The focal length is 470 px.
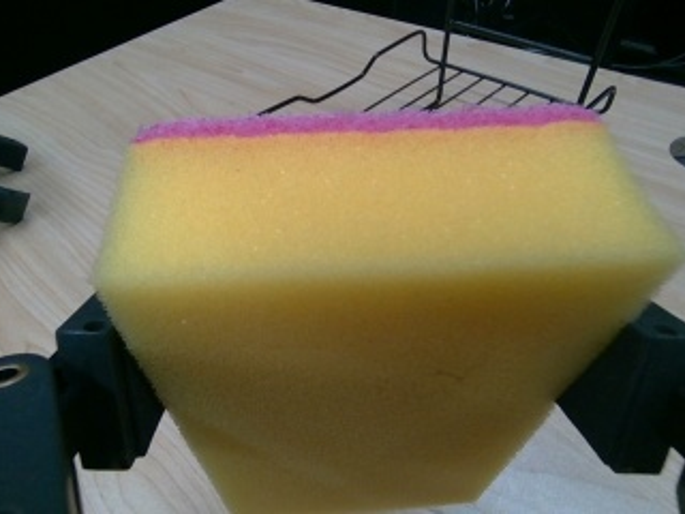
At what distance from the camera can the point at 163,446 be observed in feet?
0.657

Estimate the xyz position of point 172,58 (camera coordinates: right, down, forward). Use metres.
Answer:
(-0.179, -0.208, 0.476)

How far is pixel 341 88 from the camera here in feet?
1.335

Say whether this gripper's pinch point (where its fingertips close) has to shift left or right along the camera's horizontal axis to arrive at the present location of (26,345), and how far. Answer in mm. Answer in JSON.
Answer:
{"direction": "left", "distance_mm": 172}

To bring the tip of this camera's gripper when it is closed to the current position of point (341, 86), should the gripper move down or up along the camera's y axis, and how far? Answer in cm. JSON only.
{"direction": "up", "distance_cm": 15.6}

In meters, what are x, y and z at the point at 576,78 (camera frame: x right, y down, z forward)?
(0.197, -0.151, 0.402)

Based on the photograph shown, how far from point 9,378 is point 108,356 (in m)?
0.013

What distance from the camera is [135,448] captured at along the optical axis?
7.4cm

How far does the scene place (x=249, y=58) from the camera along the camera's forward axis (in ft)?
1.526

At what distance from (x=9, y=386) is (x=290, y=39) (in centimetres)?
49.9

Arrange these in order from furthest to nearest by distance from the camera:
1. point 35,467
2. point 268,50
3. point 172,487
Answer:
point 268,50 > point 172,487 > point 35,467

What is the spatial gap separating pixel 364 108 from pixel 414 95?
0.045 m

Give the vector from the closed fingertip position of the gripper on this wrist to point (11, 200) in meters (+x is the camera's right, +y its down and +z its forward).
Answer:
(-0.219, -0.044, 0.179)

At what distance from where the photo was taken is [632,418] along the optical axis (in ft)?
0.240

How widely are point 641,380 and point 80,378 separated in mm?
83

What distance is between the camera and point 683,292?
9.69 inches

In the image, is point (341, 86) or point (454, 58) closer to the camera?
point (341, 86)

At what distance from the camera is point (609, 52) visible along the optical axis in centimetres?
140.3

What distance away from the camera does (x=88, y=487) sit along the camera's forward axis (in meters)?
0.189

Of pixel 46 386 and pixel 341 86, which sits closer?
pixel 46 386

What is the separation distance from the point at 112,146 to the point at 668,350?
39.6 cm

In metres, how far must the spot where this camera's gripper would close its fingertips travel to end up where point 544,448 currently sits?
0.136

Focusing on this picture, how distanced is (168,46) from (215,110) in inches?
6.61

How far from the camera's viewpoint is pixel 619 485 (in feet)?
0.608

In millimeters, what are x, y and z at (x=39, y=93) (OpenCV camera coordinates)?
(-302, -164, 444)

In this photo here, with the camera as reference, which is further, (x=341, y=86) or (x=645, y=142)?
(x=341, y=86)

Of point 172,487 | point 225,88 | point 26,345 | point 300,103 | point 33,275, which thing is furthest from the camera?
point 225,88
